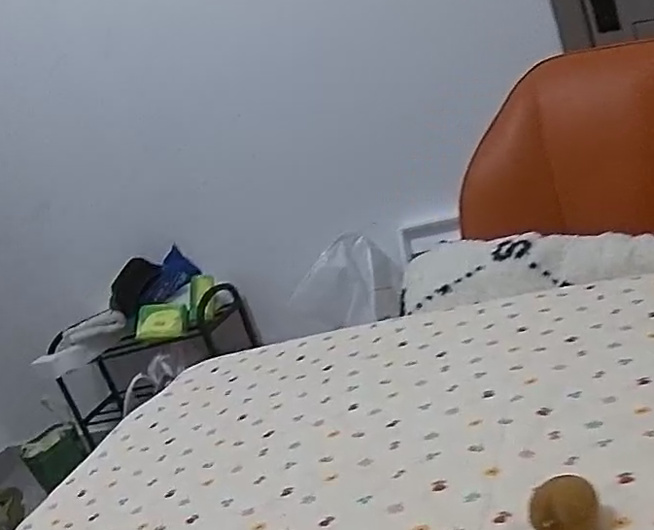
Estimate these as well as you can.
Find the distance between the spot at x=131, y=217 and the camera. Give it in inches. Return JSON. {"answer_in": 84.0}
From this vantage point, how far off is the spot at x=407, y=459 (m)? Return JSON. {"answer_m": 0.361}
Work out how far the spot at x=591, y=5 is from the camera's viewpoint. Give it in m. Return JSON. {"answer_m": 1.518}
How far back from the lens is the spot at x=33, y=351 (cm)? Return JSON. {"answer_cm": 246.5}
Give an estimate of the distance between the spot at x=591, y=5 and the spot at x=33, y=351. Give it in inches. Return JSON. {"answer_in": 82.0}
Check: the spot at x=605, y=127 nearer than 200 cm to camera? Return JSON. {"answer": true}
